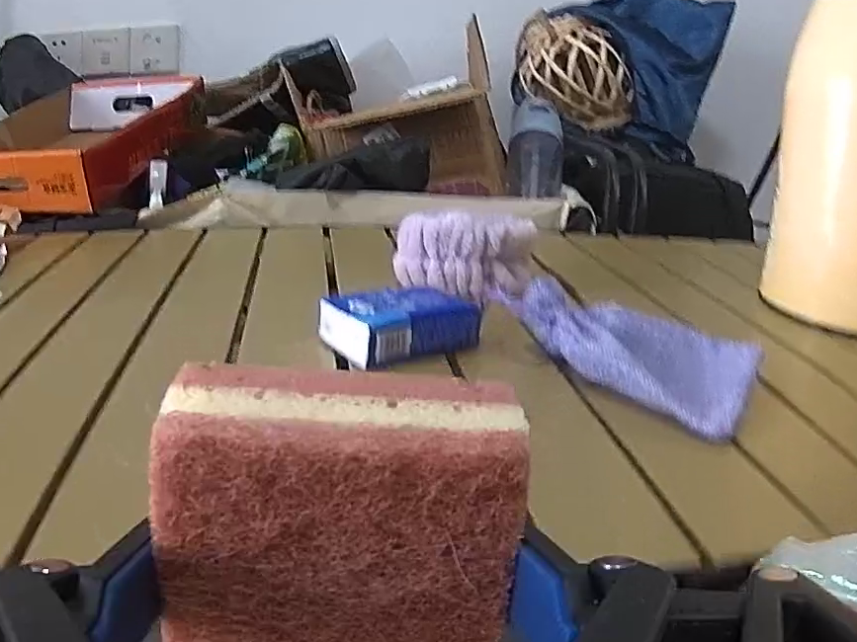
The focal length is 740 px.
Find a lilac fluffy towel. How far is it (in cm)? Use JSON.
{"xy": [695, 377], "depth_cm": 35.1}
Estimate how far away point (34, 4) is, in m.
1.130
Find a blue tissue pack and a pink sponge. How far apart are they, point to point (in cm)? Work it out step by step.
Blue tissue pack: pixel (377, 328), depth ≈ 37.7 cm
Pink sponge: pixel (338, 520), depth ≈ 12.3 cm
Offset in the image plane ≈ 4.4 cm
Depth offset = 37.7 - 12.3 = 25.4 cm
Distance = √(offset in the image plane² + depth offset²) = √(4.4² + 25.4²) = 25.8 cm
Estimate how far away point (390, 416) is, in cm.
12.5
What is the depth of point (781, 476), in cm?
27.8
